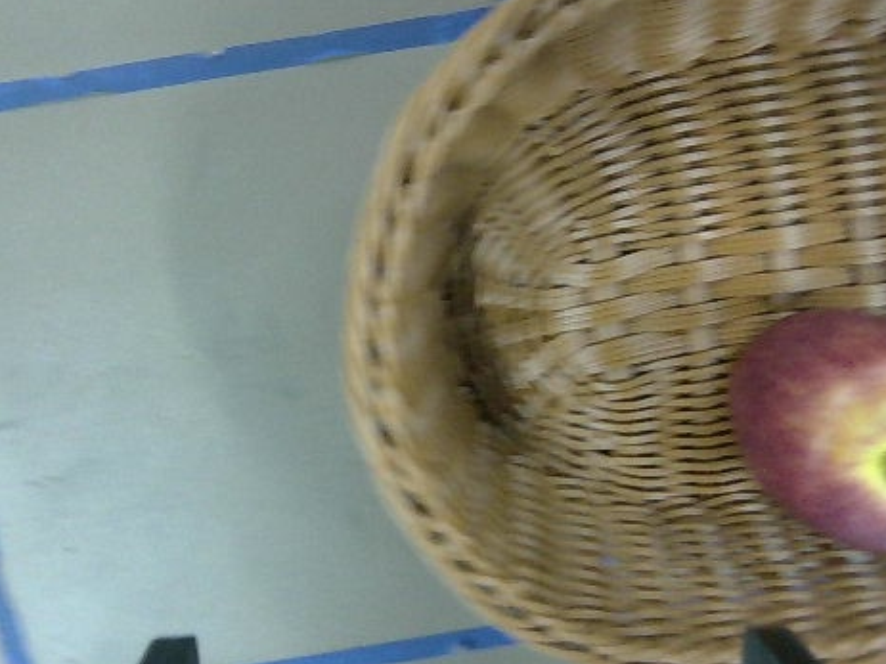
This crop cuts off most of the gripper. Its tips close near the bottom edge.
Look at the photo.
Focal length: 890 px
* **TCP correction for the red apple located at (x=869, y=425):** Right by 13 centimeters; up by 2 centimeters.
* **the red apple located at (x=869, y=425) along-axis offset from the gripper tips:** 12 centimeters.
